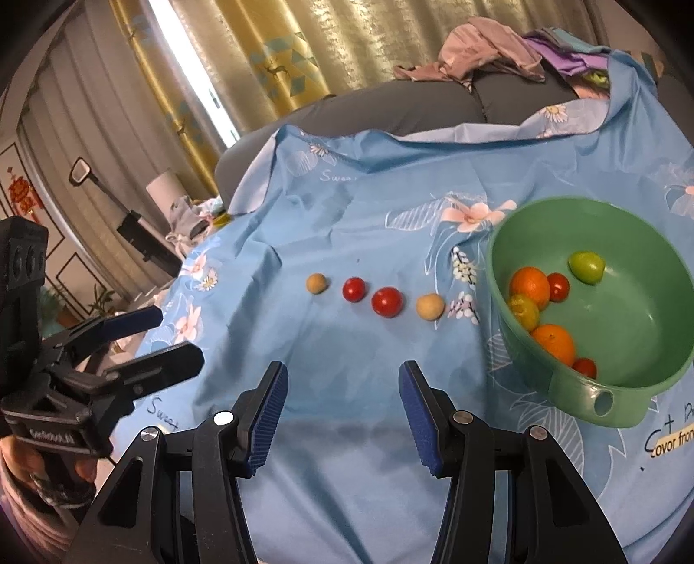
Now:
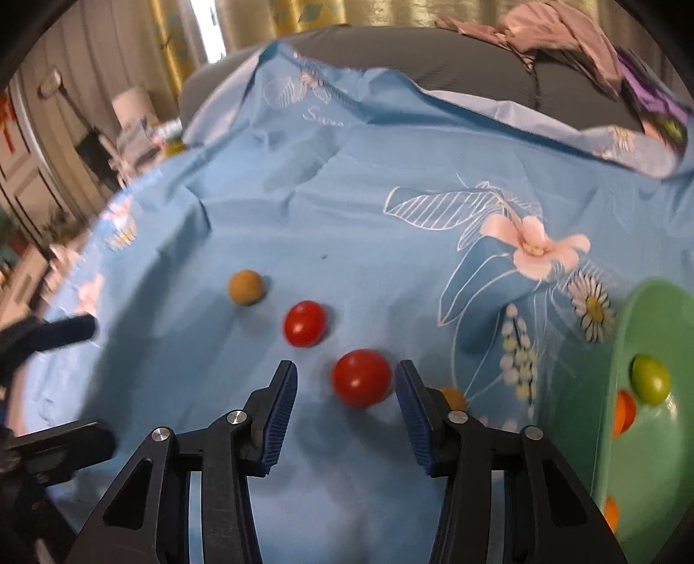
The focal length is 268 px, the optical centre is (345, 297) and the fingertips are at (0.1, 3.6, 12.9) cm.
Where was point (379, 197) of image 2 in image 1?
[381, 219]
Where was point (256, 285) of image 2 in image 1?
[323, 280]
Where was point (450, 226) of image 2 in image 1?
[424, 224]
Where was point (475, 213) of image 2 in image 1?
[436, 212]
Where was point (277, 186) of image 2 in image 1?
[320, 228]
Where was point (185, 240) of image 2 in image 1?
[266, 270]
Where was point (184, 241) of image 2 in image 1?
[266, 271]
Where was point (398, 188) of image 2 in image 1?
[391, 211]
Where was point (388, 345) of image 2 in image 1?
[400, 290]
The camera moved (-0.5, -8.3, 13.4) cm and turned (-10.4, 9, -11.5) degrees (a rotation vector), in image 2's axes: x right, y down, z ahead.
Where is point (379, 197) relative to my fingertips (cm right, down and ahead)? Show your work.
In image 1: (381, 219)
Lens distortion: small
Without the rotation = (381, 219) rotated by (10.4, -9, 11.5) degrees = (361, 170)
Parallax in y = 170 − 197 = -27 px
Pixels from centre = 170 − 297 = -127 px
Depth = (focal length × move down − pixels from centre × move ahead) ÷ parallax = (268 × (-8.3) − (-127) × 13.4) ÷ (-27) = (-2224.4 − (-1701.8)) ÷ (-27) = -522.6 ÷ (-27) = 19.4 cm
Right of the camera ≈ 2.6 cm
Down from the camera ≈ -7.6 cm
Offset = (right, down, depth) − fingertips = (2.6, -7.6, 19.4) − (0.1, 3.6, 12.9) = (2.5, -11.2, 6.5) cm
Is that point where the fingertips would close? no
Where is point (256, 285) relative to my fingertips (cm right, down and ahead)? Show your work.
In image 1: (323, 280)
Lens distortion: small
Without the rotation = (323, 280) rotated by (10.4, -9, 11.5) degrees = (288, 220)
Parallax in y = 220 − 285 = -65 px
Pixels from centre = 220 − 297 = -77 px
Depth = (focal length × move down − pixels from centre × move ahead) ÷ parallax = (268 × (-8.3) − (-77) × 13.4) ÷ (-65) = (-2224.4 − (-1031.8)) ÷ (-65) = -1192.6 ÷ (-65) = 18.3 cm
Right of the camera ≈ -6.4 cm
Down from the camera ≈ -0.9 cm
Offset = (right, down, depth) − fingertips = (-6.4, -0.9, 18.3) − (0.1, 3.6, 12.9) = (-6.5, -4.5, 5.4) cm
Is that point where the fingertips would close? no
